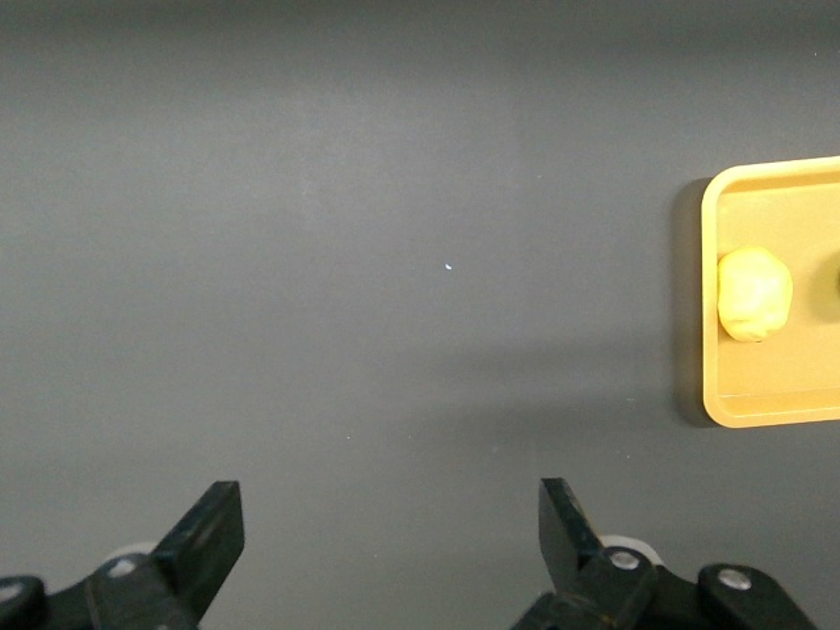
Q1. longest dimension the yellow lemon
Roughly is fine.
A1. 0.09 m

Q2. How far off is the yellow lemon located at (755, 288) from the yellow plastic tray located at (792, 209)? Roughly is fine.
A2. 0.11 m

